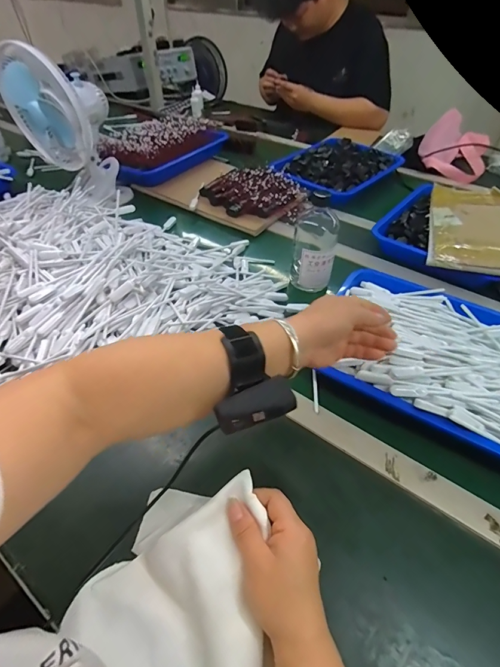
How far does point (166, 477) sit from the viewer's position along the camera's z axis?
0.410 meters

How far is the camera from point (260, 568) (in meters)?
0.284

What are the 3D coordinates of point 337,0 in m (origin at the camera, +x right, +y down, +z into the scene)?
(0.313, -1.188, 1.207)

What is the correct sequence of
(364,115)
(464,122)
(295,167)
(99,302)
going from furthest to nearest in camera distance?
(464,122)
(364,115)
(295,167)
(99,302)

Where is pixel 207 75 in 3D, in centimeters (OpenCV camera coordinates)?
(-23.7, -145.4, 192.8)

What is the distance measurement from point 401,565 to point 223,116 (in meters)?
1.701

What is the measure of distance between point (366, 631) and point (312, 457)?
159 mm

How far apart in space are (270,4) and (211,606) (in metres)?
1.812

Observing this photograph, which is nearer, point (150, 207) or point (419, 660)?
point (419, 660)

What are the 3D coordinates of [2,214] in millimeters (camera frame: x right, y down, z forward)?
(-536, -258, 756)

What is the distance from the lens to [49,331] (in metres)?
0.523

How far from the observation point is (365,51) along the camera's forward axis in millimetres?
1348

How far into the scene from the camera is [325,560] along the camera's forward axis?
34.7 cm

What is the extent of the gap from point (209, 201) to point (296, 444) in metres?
0.646

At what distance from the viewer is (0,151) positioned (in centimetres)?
105.8

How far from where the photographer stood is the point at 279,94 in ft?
4.402

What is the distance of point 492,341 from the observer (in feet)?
1.677

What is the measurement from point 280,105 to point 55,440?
1625 mm

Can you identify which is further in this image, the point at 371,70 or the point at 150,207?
the point at 371,70

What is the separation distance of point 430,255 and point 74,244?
0.661 m

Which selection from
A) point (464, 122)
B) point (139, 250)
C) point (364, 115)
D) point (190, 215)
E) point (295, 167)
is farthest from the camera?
point (464, 122)

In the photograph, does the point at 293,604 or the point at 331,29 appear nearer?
the point at 293,604

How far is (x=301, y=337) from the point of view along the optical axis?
1.136ft
